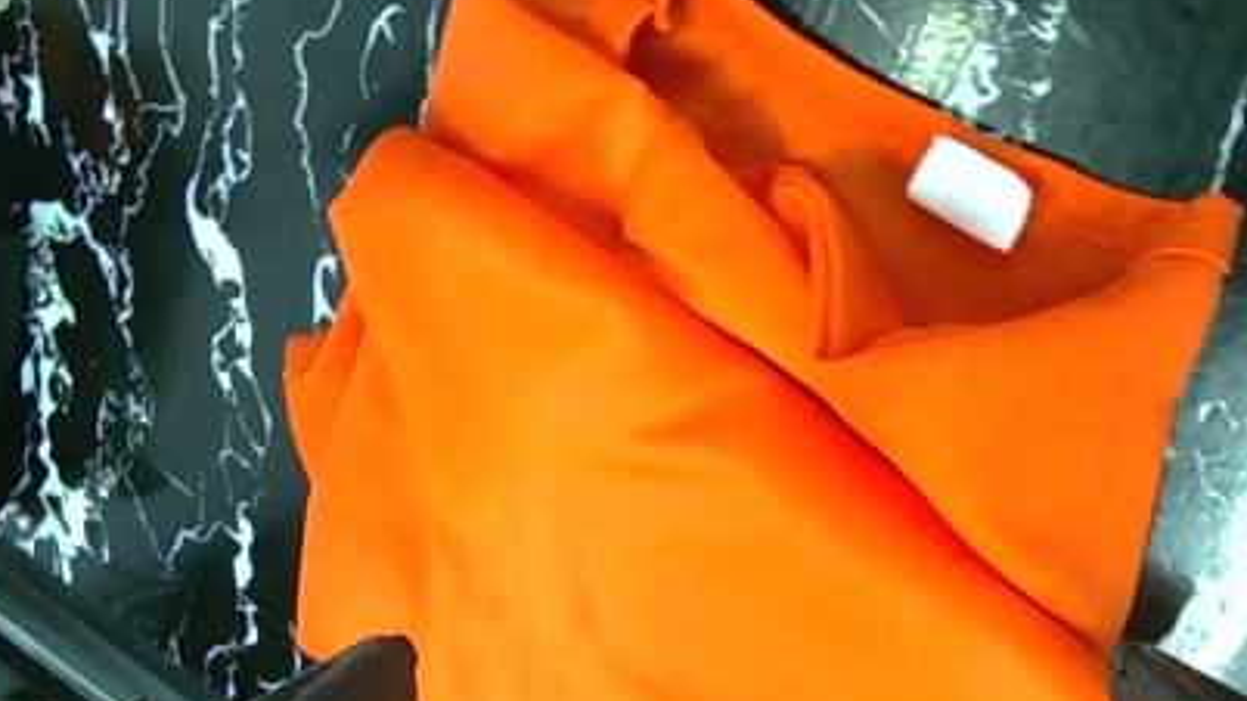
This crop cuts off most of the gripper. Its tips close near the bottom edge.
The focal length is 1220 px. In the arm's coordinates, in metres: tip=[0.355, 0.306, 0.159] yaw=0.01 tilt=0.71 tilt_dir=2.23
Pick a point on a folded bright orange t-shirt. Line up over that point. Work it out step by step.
Folded bright orange t-shirt: at (724, 466)
Spot straight below the gripper: (1003, 456)
Error right in the image ≈ -0.064 m
Error up in the image ≈ -0.012 m
Image right, in the arm's axes = (cos(yaw), sin(yaw)) = (cos(0.01), sin(0.01)) = (1.000, 0.010)
Image up, in the arm's axes = (-sin(yaw), cos(yaw)) = (-0.010, 1.000)
Move = error right × image right + error up × image up = -0.064 × (1.000, 0.010) + (-0.012) × (-0.010, 1.000) = (-0.064, -0.013) m
New position = tip + move = (0.355, 0.306) + (-0.064, -0.013) = (0.291, 0.293) m
Distance to move = √((-0.064)² + (-0.013)²) = 0.065 m
Already lined up (within 0.02 m)? 0.065 ≥ 0.02, so no
